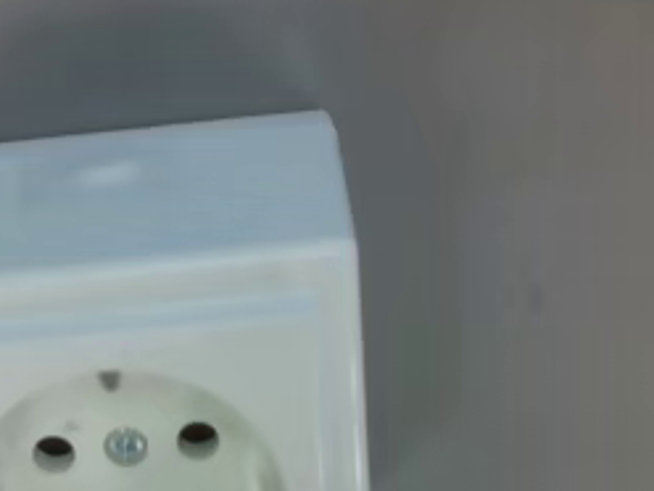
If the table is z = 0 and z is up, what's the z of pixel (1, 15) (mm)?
0
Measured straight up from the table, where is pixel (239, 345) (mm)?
48
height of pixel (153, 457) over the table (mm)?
33
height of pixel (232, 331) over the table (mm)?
48
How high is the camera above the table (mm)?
215
